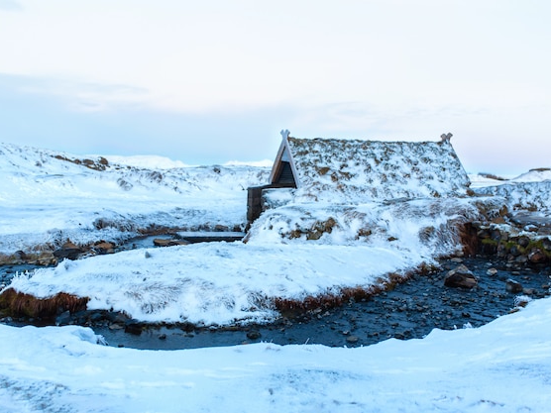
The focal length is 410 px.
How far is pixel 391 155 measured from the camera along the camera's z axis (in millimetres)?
25239

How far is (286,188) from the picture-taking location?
2299cm

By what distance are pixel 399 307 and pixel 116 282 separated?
7.79 m

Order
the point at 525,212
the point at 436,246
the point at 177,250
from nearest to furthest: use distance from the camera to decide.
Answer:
the point at 177,250 → the point at 436,246 → the point at 525,212

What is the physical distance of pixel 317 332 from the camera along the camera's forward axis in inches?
379

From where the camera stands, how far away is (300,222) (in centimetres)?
1740

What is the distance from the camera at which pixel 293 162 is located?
2283 centimetres

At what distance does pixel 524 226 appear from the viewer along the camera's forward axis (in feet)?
68.0

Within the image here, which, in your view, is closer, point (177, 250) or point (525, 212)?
point (177, 250)

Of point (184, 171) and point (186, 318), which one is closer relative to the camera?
point (186, 318)

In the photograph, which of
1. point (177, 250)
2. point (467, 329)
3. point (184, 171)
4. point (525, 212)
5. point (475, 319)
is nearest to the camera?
point (467, 329)

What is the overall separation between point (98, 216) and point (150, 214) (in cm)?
389

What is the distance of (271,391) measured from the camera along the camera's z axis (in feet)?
16.8

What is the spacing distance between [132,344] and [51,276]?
185 inches

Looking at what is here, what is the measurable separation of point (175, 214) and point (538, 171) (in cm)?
4518

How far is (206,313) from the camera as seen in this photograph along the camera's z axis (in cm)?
1029

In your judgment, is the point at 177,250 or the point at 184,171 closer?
the point at 177,250

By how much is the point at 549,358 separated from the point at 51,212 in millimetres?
24673

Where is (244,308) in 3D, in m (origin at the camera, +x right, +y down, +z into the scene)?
(-0.80, 2.61, 10.52)

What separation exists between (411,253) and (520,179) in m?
39.0

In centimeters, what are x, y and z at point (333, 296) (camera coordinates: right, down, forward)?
(164, 255, 1157)

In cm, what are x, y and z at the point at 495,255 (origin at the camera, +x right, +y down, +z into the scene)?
(911, 202, 1687)

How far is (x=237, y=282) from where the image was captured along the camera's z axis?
11354mm
